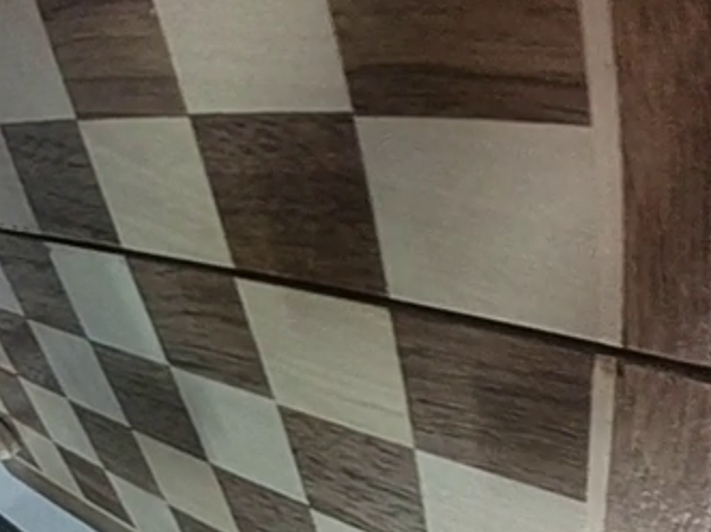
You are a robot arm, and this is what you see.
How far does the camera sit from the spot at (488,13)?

Roughly 7.5 cm

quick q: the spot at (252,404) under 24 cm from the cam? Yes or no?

Yes

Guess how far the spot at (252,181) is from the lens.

Roughly 10.9 cm

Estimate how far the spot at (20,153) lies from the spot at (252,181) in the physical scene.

Roughly 6.6 cm

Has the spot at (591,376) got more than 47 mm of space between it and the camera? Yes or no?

Yes

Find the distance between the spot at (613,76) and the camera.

Roughly 7.1 cm

